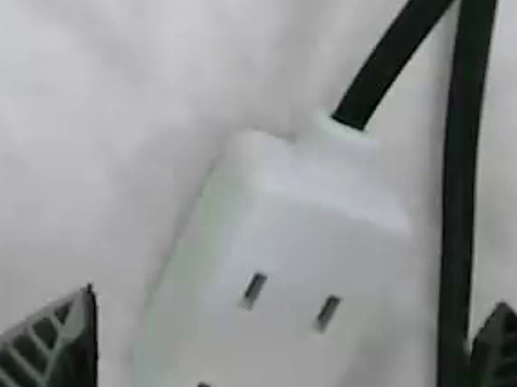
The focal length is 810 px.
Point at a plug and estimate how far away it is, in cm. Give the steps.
Pixel: (286, 263)
Endpoints: (178, 237), (370, 334)
Span in the image = sqrt((370 - 178)^2 + (334 - 237)^2) = 215 px
Actual span: about 3.9 cm
Distance = focal length * actual span / span in the image = 810 * 3.9 / 215 = 14.7 cm
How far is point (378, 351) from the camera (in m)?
0.151
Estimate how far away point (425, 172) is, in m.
0.138
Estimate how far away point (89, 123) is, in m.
0.138
